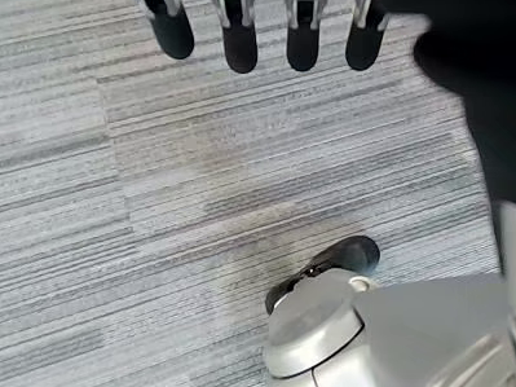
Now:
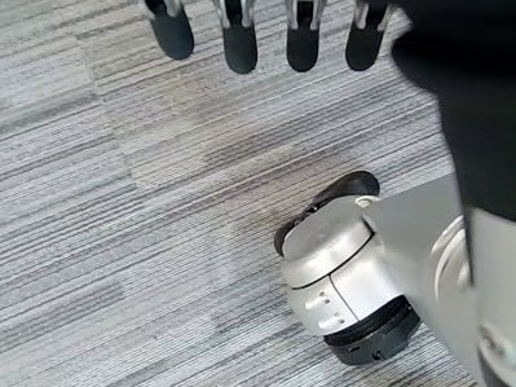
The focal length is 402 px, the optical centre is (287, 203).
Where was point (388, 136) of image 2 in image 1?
[392, 202]
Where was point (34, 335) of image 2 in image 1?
[5, 376]
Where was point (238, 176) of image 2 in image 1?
[236, 229]
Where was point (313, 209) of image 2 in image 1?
[309, 271]
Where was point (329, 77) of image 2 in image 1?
[337, 139]
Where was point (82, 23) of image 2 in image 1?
[104, 68]
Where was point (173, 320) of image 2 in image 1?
[151, 375]
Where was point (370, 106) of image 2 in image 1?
[376, 171]
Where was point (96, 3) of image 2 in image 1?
[121, 51]
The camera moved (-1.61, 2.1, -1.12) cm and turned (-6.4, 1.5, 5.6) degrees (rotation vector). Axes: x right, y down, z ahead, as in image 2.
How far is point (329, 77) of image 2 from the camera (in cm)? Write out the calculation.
In image 1: (337, 139)
Lens distortion: small
With the camera's turn undone = (337, 139) rotated by (6.4, -1.5, -5.6) degrees = (319, 88)
Shift in y = 88 - 77 = 11 px
Pixels from centre = 88 - 203 = -115 px
Depth = (focal length * move down - pixels from centre * move ahead) / shift = (402 * 2.1 - (-115) * (-1.12)) / 11 = (844.2 - 128.8) / 11 = 715.4 / 11 = 65.0 cm
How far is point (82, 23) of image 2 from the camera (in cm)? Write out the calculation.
In image 1: (104, 68)
Lens distortion: small
With the camera's turn undone = (104, 68) rotated by (6.4, -1.5, -5.6) degrees = (68, 34)
Shift in x = 68 - 82 = -14 px
Pixels from centre = 68 - 287 = -219 px
Depth = (focal length * move right - pixels from centre * move ahead) / shift = (402 * (-1.61) - (-219) * (-1.12)) / (-14) = (-647.22 - 245.28) / (-14) = -892.5 / (-14) = 63.8 cm
